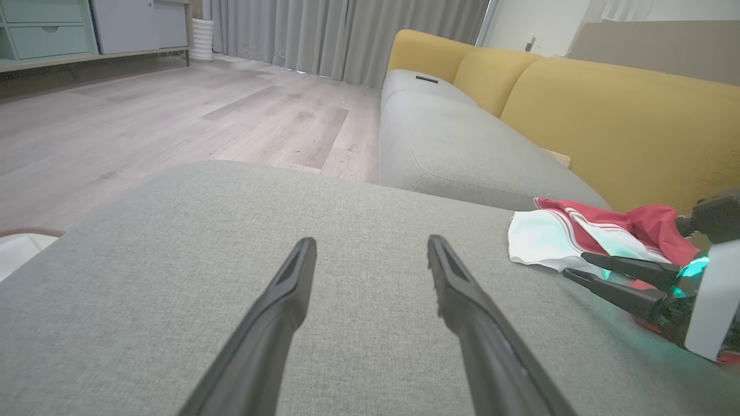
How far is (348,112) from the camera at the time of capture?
221.0cm

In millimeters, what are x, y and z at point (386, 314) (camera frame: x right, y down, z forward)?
(13, 75, 227)

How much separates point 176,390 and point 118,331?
62mm

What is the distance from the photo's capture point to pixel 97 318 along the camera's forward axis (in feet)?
0.607

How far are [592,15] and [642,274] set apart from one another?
187.3 centimetres

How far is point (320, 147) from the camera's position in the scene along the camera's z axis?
4.915 feet

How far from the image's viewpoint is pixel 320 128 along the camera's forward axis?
5.763 ft

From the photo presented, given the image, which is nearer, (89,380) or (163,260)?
(89,380)

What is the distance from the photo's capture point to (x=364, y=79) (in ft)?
11.192

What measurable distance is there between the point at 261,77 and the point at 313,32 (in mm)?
1028

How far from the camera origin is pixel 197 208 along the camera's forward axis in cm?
30.4

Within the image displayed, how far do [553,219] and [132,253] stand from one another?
46.2 cm

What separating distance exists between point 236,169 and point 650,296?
0.489 metres

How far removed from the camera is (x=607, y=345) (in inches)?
9.51

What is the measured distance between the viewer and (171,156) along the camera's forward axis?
110.9 cm

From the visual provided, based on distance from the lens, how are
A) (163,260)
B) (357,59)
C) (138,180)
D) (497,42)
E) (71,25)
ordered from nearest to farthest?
1. (163,260)
2. (138,180)
3. (71,25)
4. (497,42)
5. (357,59)

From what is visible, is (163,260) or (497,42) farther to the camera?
(497,42)

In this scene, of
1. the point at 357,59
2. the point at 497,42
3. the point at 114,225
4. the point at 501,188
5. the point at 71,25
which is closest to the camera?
the point at 114,225

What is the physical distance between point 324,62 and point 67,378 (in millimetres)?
3743

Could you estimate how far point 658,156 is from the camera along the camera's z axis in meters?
0.661

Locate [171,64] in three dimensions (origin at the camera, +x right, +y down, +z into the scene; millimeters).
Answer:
(-1696, -1347, 2349)

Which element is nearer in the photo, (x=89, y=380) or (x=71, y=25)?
(x=89, y=380)

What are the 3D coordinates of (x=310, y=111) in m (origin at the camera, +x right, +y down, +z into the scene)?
(-0.422, -0.782, 2.012)
